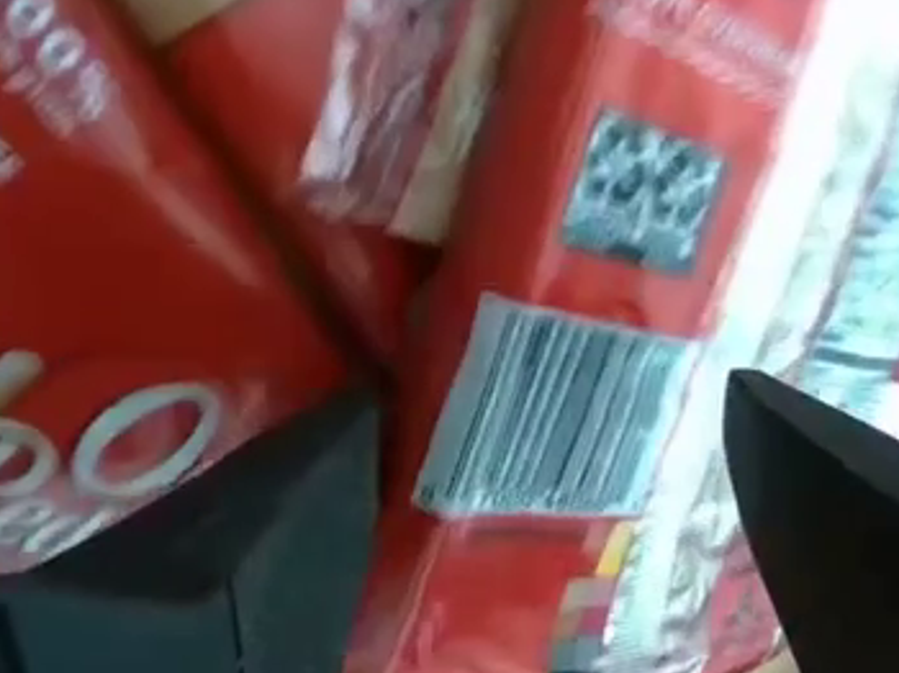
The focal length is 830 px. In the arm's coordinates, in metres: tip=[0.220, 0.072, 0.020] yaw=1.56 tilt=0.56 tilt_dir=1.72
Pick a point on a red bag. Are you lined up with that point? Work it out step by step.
Red bag: pixel (566, 306)
Where the gripper would land: (559, 398)
Error right in the picture ≈ 0.001 m
Error up in the picture ≈ 0.012 m
Picture right, in the arm's axes = (cos(yaw), sin(yaw)) = (cos(1.56), sin(1.56)) = (0.011, 1.000)
Picture up, in the arm's axes = (-sin(yaw), cos(yaw)) = (-1.000, 0.011)
Move = error right · picture right + error up · picture up = 0.001 · (0.011, 1.000) + 0.012 · (-1.000, 0.011) = (-0.012, 0.001) m
Goal = tip + move = (0.220, 0.072) + (-0.012, 0.001) = (0.208, 0.073) m
Distance to move = √((-0.012)² + 0.001²) = 0.012 m
Lined up (within 0.02 m)? 0.012 < 0.02, so yes
